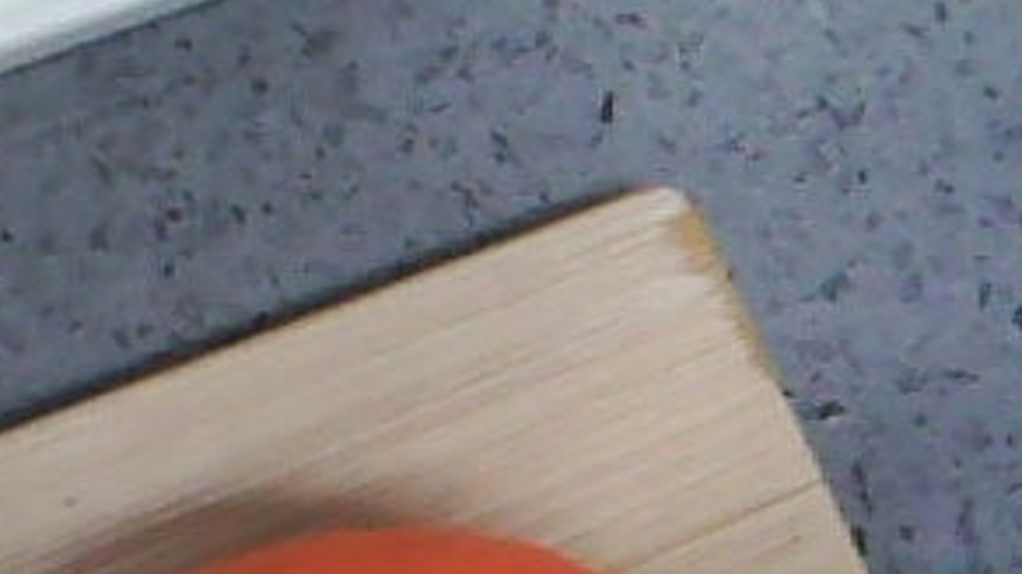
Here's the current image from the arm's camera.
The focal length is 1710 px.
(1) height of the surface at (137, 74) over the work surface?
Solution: Roughly 0.0cm.
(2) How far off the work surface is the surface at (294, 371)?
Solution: Roughly 1.5cm.
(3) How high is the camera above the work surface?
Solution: Roughly 17.6cm.
